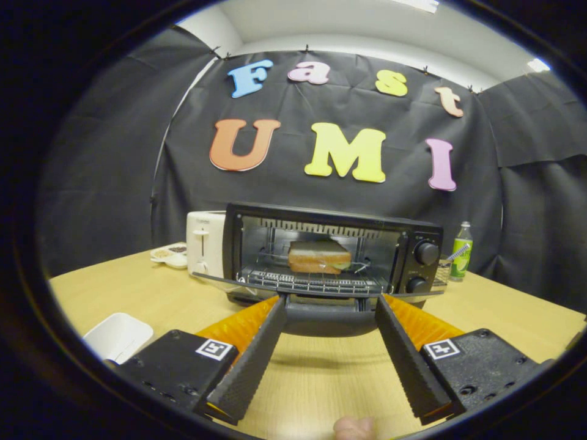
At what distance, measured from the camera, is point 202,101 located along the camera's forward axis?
85.8 cm

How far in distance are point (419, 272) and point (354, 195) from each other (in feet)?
1.927

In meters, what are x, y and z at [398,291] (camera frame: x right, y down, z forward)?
(0.156, 0.126, 0.256)

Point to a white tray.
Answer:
(117,336)

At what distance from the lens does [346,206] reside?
2.599 feet

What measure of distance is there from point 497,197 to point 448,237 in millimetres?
476

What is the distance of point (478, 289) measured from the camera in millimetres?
346

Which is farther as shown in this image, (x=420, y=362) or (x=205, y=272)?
(x=205, y=272)

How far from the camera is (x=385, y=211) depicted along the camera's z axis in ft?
2.523

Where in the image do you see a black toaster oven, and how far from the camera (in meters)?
(418, 235), 0.249 meters

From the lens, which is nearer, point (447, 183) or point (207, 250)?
point (207, 250)

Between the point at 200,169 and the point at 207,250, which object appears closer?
the point at 207,250

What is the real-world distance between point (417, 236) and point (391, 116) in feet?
3.009

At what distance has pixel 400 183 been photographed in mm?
776

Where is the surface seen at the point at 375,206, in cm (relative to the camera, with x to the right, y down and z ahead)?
(33.8, -6.8, 77.9)

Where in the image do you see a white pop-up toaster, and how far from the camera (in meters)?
(204, 241), 0.377 meters

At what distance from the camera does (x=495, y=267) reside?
0.635 meters

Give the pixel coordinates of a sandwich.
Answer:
[319,255]

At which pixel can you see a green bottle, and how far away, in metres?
[461,252], 0.354 metres

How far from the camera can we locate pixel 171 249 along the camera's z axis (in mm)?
532

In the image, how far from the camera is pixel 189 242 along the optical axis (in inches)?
15.08

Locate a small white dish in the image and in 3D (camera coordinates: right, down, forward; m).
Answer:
[170, 253], at (-0.362, 0.104, 0.495)

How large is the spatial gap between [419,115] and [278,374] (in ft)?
4.148
